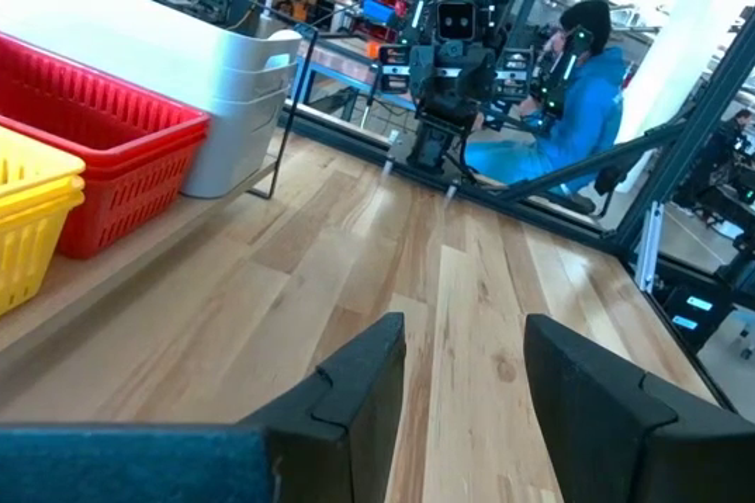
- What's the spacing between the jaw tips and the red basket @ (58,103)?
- around 14.7 inches
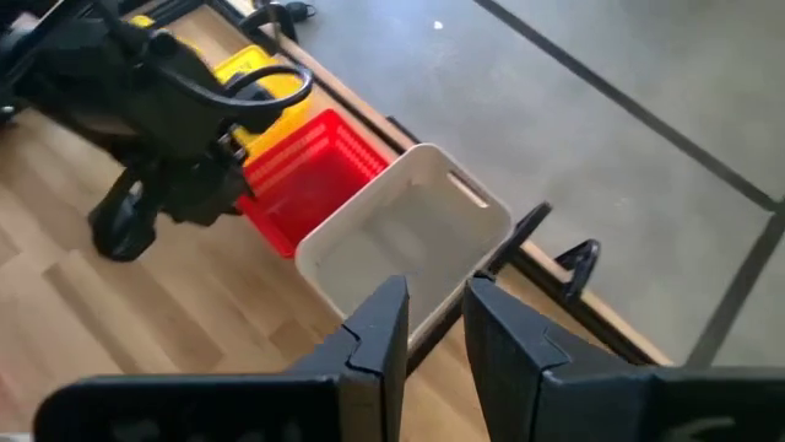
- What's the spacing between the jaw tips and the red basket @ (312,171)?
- around 17.6 inches
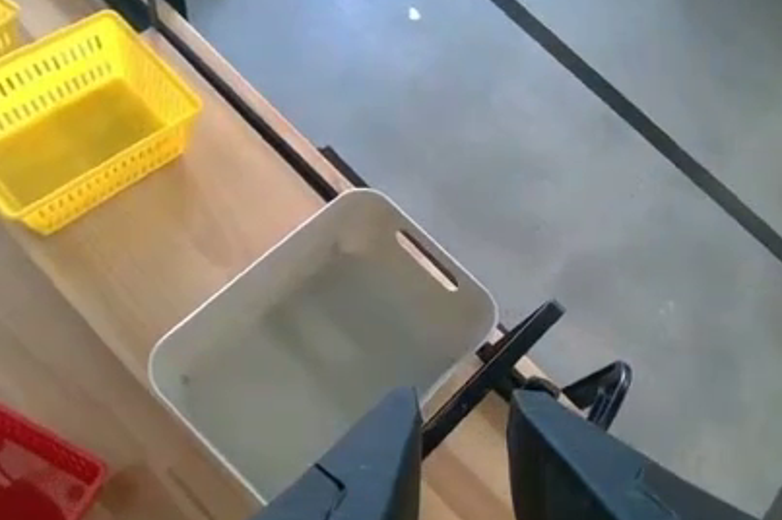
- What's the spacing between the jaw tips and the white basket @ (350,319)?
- around 15.1 inches
